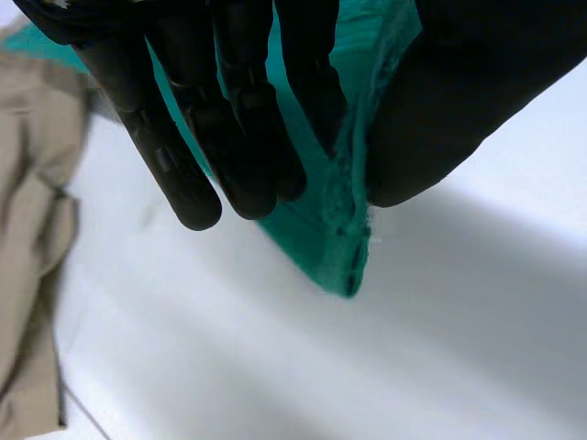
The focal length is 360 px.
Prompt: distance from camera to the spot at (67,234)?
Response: around 33.2 centimetres

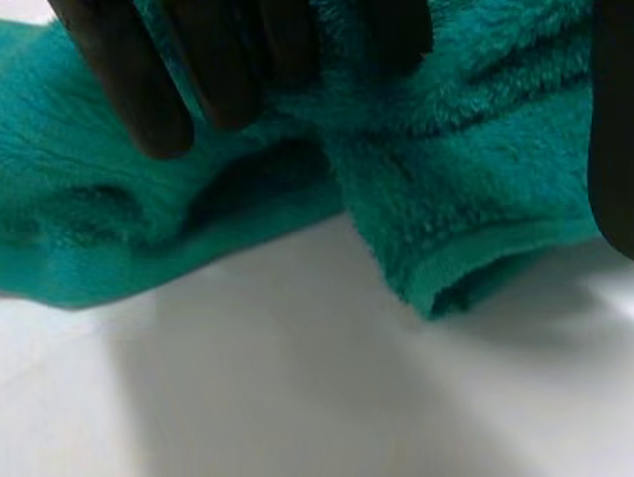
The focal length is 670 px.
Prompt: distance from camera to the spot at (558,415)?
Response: around 13.3 centimetres

